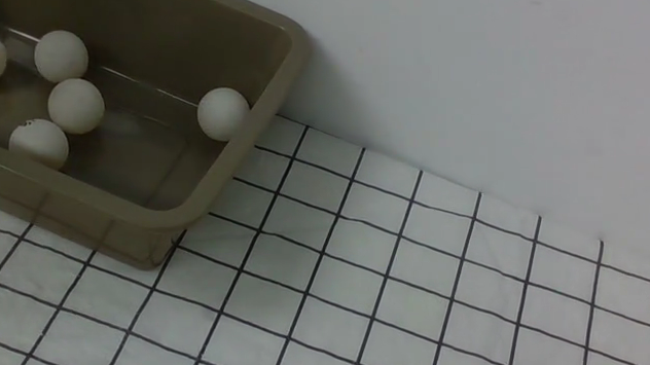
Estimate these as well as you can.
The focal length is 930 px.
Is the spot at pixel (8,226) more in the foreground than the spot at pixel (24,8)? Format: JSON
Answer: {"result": true}
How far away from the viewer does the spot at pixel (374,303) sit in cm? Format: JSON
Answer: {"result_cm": 63.6}
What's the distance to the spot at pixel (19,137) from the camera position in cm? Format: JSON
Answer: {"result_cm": 63.2}
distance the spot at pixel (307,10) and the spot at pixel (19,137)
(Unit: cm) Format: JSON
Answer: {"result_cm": 22.1}
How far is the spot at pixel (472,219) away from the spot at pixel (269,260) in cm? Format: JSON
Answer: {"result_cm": 16.4}
